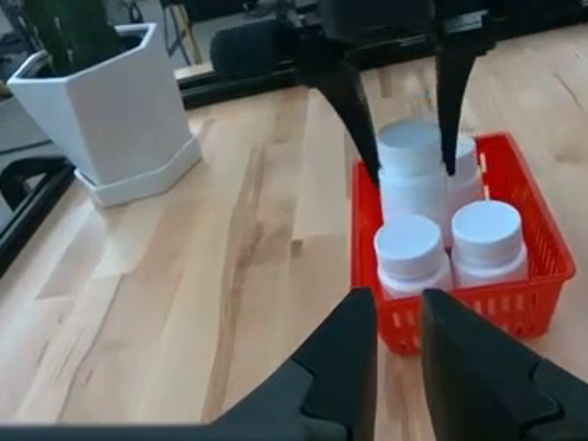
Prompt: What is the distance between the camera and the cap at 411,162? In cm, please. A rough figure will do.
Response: ~29 centimeters

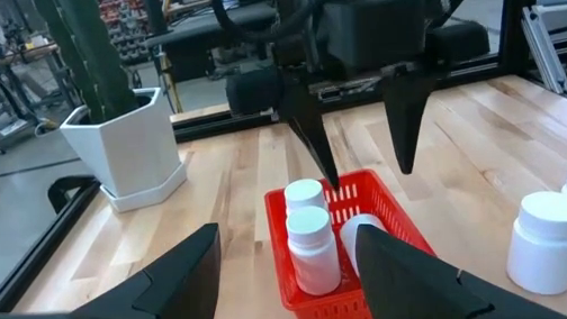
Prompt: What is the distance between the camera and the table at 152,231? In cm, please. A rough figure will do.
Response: ~45 centimeters

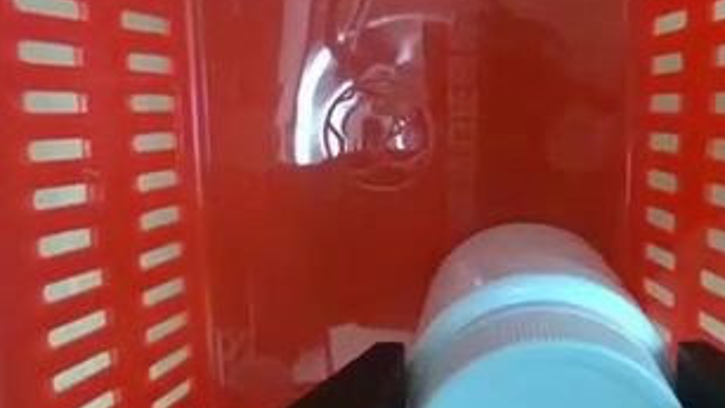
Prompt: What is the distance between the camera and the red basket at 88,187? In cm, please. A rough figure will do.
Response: ~13 centimeters

